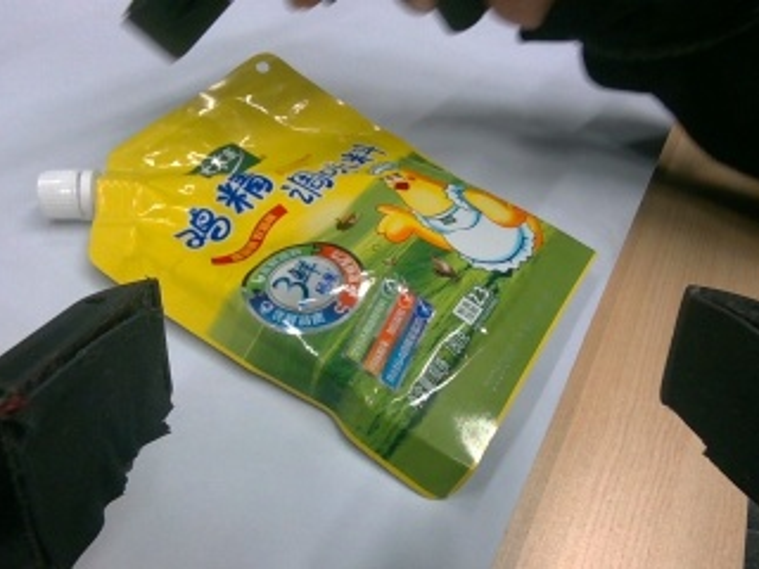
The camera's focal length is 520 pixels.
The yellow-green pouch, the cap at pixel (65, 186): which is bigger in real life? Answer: the yellow-green pouch
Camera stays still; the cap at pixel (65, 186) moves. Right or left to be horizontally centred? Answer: right
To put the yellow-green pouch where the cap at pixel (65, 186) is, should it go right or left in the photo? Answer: left
